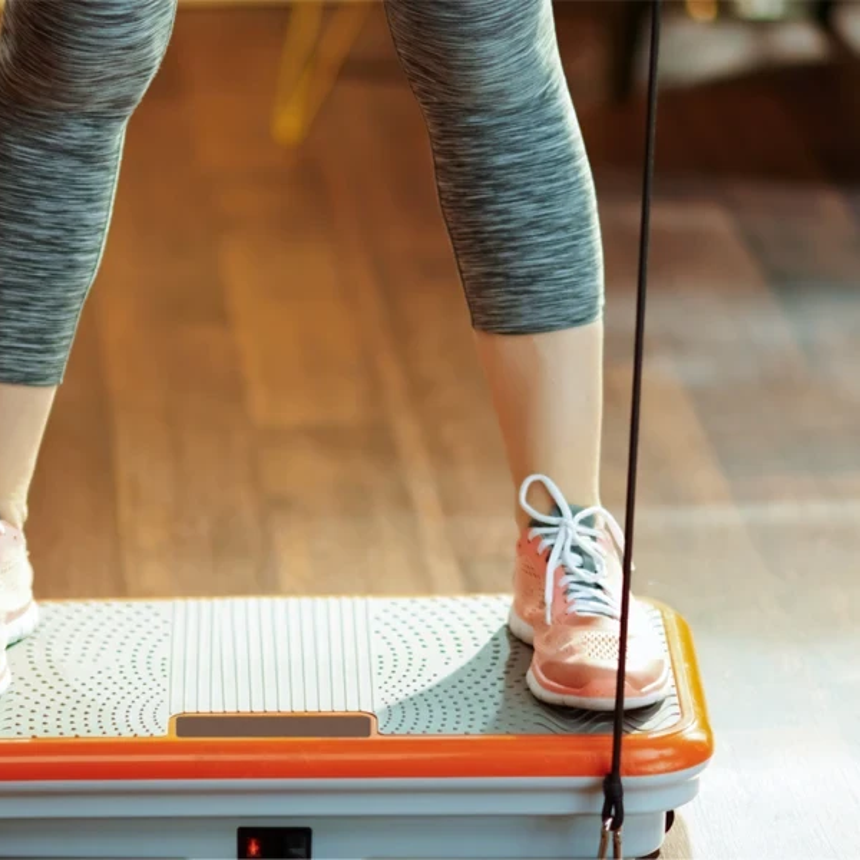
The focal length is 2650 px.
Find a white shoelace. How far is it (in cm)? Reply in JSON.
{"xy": [574, 551], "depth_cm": 162.7}
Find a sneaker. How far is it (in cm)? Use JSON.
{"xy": [581, 609], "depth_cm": 160.5}
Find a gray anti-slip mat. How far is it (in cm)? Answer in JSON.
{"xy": [268, 671], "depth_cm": 164.0}
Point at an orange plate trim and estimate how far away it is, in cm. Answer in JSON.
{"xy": [275, 750], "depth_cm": 153.8}
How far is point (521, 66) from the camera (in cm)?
152.9
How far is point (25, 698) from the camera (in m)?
1.611
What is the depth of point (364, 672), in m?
1.637
